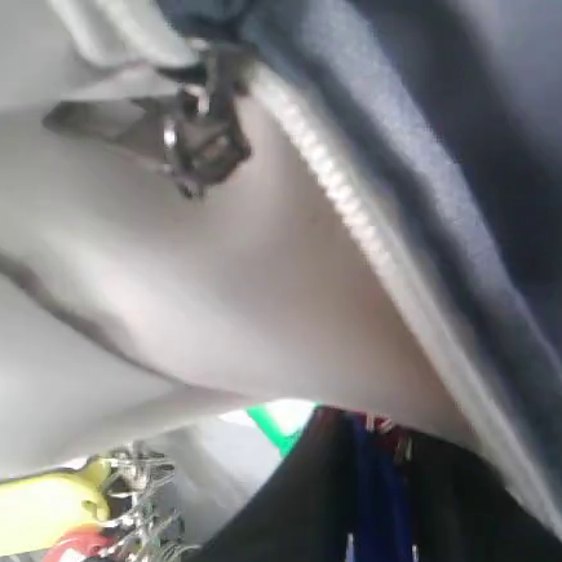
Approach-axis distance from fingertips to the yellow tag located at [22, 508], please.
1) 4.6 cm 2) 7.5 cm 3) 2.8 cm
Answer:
1
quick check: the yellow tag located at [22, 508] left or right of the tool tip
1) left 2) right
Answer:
1
